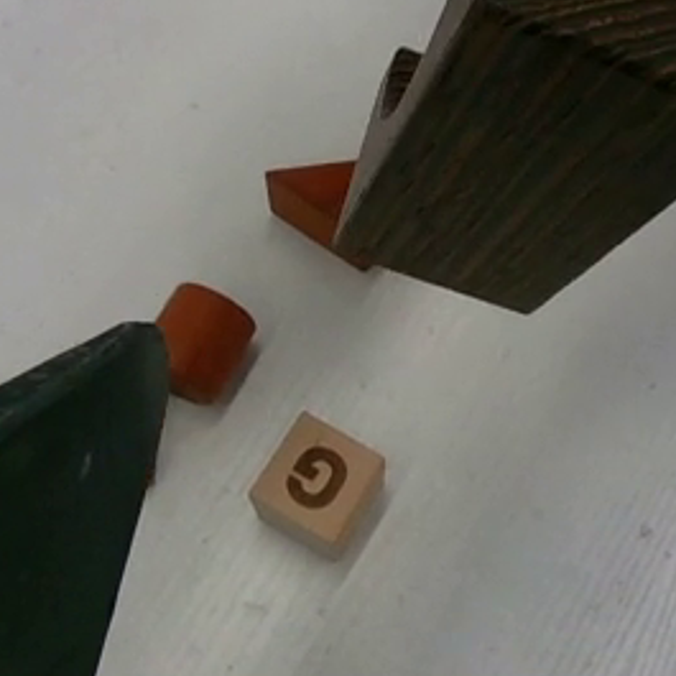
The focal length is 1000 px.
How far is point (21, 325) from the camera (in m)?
0.335
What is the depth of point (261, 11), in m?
0.420
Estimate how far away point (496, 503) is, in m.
0.321
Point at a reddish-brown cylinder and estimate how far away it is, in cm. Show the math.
Location: (202, 338)
Opposite edges: (158, 319), (242, 371)
Apparent size = sqrt((242 - 158)^2 + (371 - 319)^2) = 99 px
Physical size: about 3.2 cm
Depth = focal length * physical size / apparent size = 1000 * 3.2 / 99 = 32.3 cm
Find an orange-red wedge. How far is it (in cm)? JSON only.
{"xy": [315, 200], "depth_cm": 33.4}
